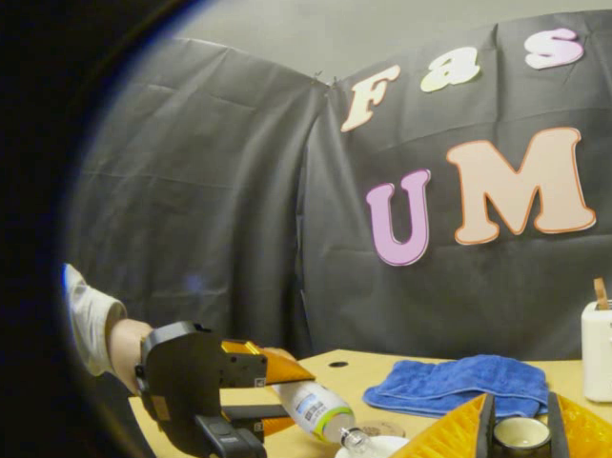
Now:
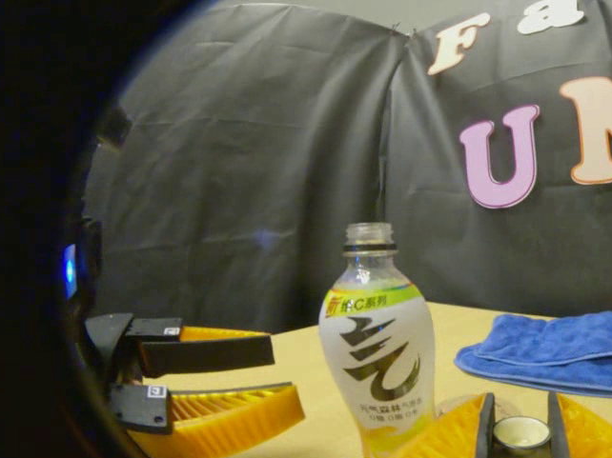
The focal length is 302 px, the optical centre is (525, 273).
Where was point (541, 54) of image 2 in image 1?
[438, 115]
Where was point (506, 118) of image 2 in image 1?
[404, 181]
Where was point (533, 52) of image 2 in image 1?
[431, 112]
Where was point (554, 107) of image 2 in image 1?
[444, 169]
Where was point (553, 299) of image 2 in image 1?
[451, 344]
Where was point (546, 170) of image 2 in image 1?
[437, 231]
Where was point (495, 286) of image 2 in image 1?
[402, 334]
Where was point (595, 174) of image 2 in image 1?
[474, 235]
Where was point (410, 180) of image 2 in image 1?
[324, 240]
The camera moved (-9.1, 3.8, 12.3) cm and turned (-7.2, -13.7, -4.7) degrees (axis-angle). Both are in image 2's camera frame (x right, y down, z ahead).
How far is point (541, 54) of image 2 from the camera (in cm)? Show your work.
Same point in image 1: (438, 115)
Lens distortion: too large to triangulate
Depth ≈ 68.9 cm
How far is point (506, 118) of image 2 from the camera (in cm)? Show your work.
Same point in image 1: (404, 181)
Lens distortion: too large to triangulate
Depth ≈ 75.9 cm
